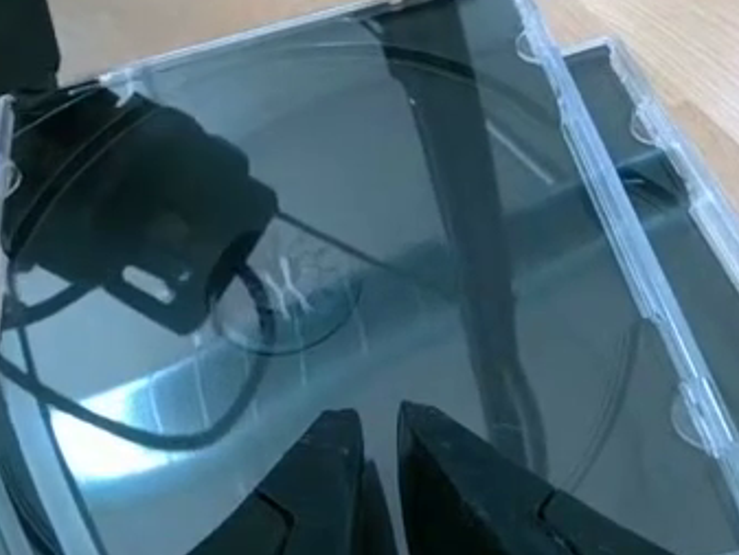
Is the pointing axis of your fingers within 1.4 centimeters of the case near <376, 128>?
Nope.
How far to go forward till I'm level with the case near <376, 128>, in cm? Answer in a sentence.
Measured along the approach axis, the fingertips are short of the case near <376, 128> by 8.3 centimeters.
